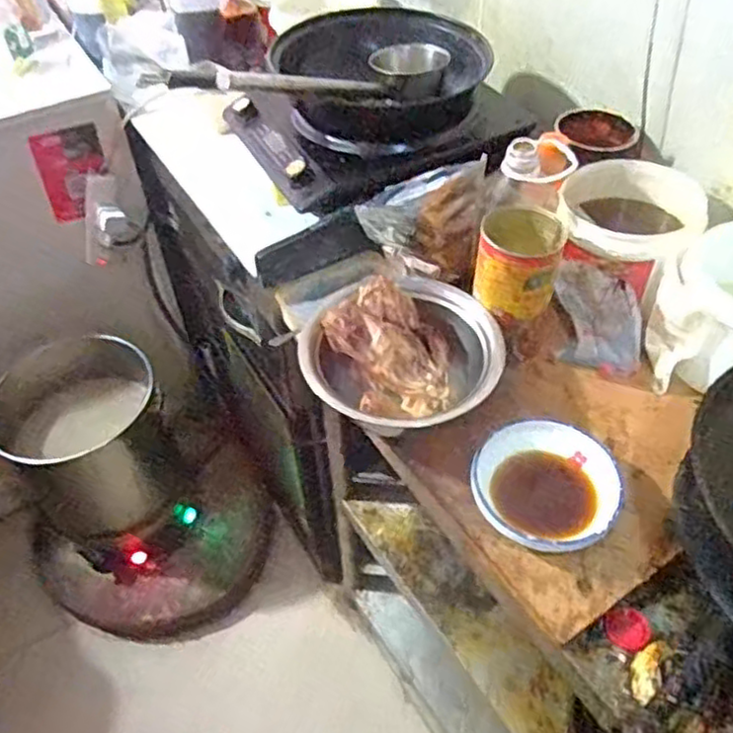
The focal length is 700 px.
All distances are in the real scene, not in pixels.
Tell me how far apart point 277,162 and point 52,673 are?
46.25 inches

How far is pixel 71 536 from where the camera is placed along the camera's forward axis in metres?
1.53

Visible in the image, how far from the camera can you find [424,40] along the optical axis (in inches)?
43.41

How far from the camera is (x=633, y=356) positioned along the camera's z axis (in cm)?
93.0

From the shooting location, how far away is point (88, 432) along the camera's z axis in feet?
4.80

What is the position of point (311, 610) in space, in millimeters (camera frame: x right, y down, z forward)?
(-125, 559, 1605)

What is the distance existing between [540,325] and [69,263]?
0.97 meters

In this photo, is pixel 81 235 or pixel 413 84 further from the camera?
pixel 81 235

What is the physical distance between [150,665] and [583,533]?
1.15 metres

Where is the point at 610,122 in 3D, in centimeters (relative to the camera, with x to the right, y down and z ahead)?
(37.4, -37.3, 107.5)

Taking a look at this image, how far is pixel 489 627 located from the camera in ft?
3.53

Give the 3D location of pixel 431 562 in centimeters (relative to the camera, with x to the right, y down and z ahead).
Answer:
(10.7, 32.5, 116.5)

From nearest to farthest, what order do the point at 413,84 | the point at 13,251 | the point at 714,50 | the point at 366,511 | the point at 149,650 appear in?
the point at 714,50
the point at 413,84
the point at 366,511
the point at 13,251
the point at 149,650

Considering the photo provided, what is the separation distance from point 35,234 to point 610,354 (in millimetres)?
1102

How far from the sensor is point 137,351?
59.69 inches

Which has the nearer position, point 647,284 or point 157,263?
point 647,284

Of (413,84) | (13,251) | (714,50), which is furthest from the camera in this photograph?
(13,251)

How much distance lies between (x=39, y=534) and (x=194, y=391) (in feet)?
1.55

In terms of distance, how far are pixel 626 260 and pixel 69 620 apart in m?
1.35

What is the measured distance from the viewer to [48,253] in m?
1.40

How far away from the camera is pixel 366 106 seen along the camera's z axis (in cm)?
107.2

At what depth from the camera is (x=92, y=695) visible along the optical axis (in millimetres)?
1472

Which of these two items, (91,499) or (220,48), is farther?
(91,499)
